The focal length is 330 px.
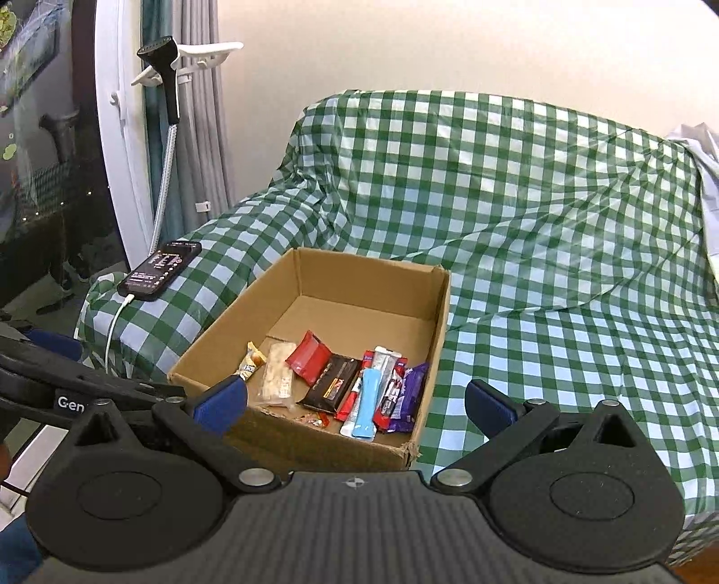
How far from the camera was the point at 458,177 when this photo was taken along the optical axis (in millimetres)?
727

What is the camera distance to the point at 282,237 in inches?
25.81

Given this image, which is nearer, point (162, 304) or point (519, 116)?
point (162, 304)

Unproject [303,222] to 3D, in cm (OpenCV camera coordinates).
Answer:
(-12.2, -17.8, 73.2)

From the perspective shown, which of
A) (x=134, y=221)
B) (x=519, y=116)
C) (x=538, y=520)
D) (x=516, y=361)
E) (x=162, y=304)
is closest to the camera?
(x=538, y=520)

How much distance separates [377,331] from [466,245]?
0.31 meters

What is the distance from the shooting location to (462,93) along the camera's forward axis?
2.246ft

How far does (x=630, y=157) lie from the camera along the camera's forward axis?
1.920ft

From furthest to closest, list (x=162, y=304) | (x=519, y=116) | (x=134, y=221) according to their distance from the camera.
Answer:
(x=134, y=221) → (x=519, y=116) → (x=162, y=304)

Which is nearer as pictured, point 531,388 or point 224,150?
point 531,388

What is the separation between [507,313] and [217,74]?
1.17 meters

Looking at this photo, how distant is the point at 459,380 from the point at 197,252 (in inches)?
18.34

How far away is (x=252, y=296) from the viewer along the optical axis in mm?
489

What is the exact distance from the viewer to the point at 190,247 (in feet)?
1.66

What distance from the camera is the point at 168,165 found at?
0.76m

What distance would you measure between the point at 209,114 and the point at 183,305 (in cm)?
86.9

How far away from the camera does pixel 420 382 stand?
42.6 centimetres

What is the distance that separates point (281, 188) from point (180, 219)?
0.38 m

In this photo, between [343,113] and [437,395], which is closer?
[437,395]

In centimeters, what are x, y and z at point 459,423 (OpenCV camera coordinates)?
(13.8, 16.7, 42.3)

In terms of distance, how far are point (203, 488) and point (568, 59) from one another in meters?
1.06

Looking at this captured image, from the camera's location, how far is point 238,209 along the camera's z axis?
0.68 metres

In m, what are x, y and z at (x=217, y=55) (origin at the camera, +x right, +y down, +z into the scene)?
(-0.356, -0.623, 0.624)
